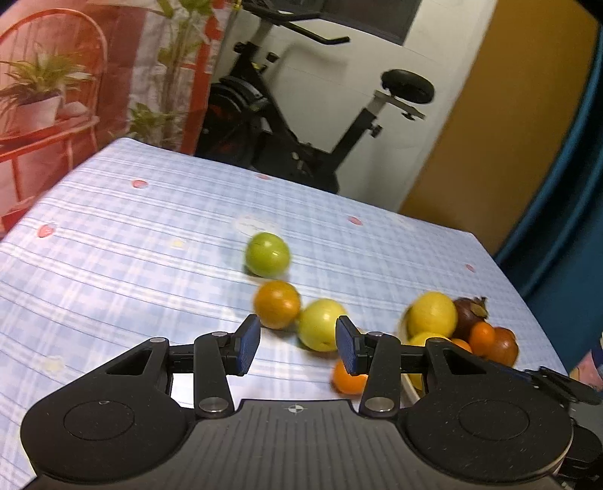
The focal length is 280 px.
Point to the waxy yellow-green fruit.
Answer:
(321, 329)

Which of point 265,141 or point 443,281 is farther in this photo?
point 265,141

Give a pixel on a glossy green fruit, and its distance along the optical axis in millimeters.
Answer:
(268, 254), 273 millimeters

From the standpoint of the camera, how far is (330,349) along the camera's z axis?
233 mm

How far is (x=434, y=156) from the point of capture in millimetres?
618

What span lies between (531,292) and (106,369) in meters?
0.804

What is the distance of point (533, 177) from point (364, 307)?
61.9 cm

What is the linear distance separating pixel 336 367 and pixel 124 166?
1.393 ft

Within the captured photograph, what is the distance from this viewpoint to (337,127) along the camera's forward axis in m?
1.225

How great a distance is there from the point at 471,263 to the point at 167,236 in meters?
0.555

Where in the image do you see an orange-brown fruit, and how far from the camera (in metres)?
[277, 303], 0.231 metres

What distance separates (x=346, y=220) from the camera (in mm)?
461

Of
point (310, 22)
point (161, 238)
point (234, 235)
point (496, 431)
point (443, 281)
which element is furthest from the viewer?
point (310, 22)

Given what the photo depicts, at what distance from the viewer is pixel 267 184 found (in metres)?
0.473

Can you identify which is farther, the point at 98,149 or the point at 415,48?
the point at 415,48

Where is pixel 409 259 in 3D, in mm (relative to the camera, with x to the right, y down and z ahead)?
(180, 7, 429)

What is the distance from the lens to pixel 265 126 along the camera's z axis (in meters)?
1.114

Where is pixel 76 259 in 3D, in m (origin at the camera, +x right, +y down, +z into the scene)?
(-0.226, 0.004, 0.222)

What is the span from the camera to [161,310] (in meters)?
0.224

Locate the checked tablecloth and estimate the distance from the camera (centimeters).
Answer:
(132, 245), 26.5 centimeters

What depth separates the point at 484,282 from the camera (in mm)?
465
